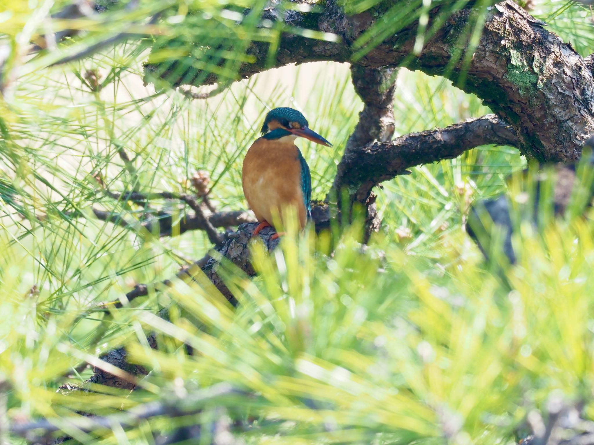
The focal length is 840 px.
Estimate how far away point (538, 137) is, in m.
0.641
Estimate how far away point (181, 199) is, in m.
0.778
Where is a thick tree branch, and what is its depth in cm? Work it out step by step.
Pixel: (418, 152)
Endpoints: (340, 177), (509, 125)
Span in pixels = √((509 − 340)² + (177 − 125)²) = 177 px
Real span ≈ 15.0 cm
Depth = focal length × real span / span in pixels = 840 × 15.0 / 177 = 71.2 cm
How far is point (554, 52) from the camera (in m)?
0.629
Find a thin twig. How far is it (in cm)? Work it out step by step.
Pixel: (204, 220)
Endpoints: (185, 194), (220, 244)
Span in pixels = √((220 − 185)² + (244 − 194)²) = 61 px
Real span ≈ 5.8 cm
Depth = focal length × real span / span in pixels = 840 × 5.8 / 61 = 79.9 cm
